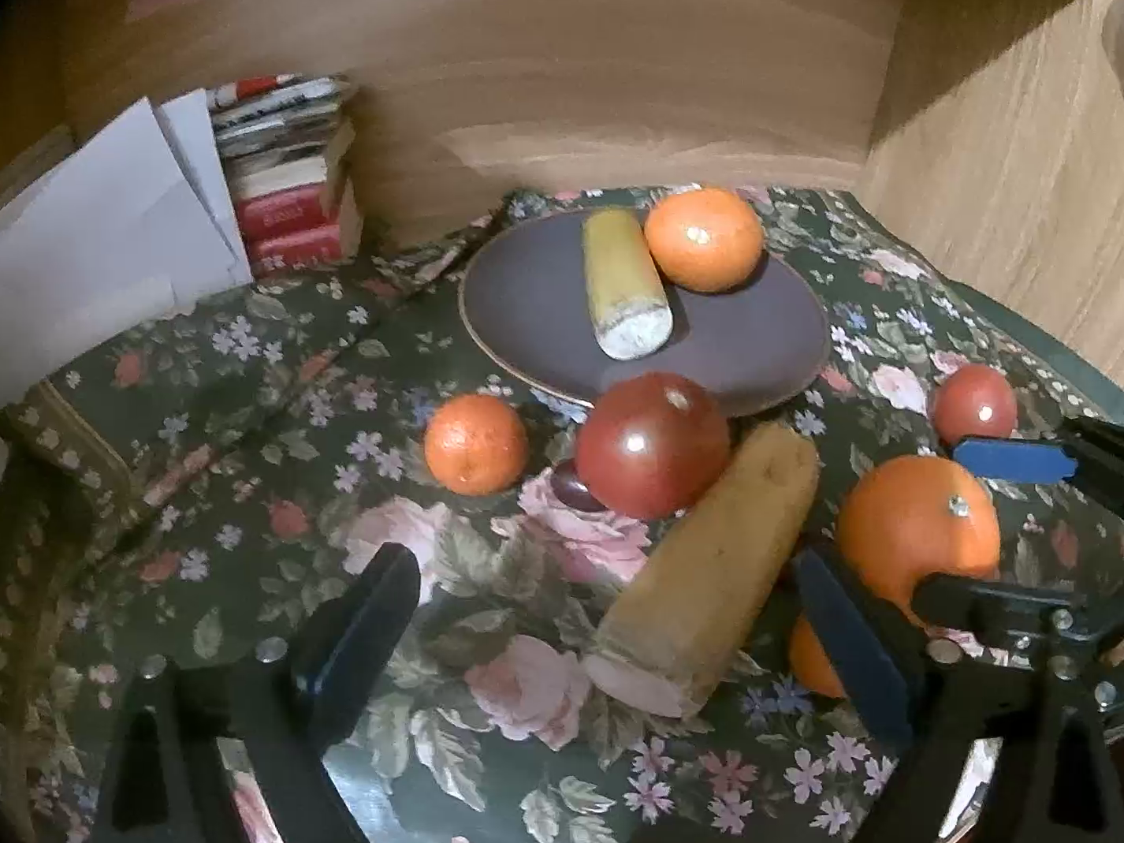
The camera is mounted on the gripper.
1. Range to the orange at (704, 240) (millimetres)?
241 mm
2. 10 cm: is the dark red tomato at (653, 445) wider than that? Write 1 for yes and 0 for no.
0
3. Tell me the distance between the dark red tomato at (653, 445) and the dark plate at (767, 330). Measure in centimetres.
14.6 cm
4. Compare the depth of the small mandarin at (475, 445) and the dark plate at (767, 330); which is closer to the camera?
the small mandarin
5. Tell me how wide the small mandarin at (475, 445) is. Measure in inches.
1.5 in
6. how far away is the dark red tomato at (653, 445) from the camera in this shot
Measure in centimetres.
13.7 cm
